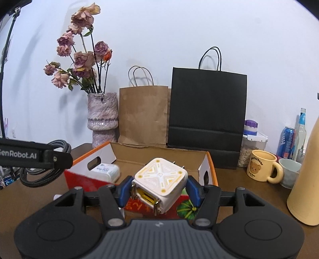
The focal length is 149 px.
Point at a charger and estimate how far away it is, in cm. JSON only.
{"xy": [161, 182], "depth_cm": 12.0}
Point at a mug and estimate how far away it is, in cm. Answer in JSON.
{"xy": [261, 168], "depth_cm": 37.7}
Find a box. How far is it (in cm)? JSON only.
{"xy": [209, 159], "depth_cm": 37.4}
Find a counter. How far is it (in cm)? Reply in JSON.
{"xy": [232, 181], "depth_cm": 40.2}
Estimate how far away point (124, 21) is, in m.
0.505
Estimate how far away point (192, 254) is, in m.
0.038
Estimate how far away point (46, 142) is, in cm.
82.7
